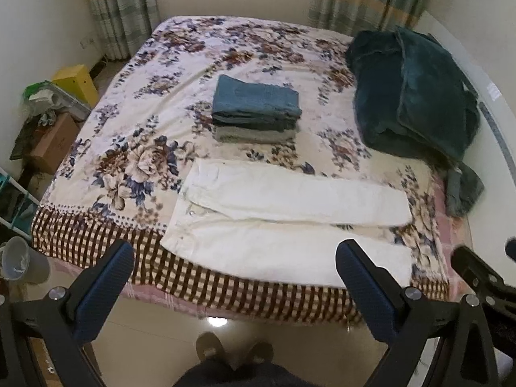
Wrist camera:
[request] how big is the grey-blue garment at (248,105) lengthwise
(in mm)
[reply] ~318 millimetres
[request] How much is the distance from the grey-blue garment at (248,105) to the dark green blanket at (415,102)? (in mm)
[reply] ~668 millimetres
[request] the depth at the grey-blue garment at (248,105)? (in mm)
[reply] ~841 millimetres
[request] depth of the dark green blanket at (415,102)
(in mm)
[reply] ~747 millimetres
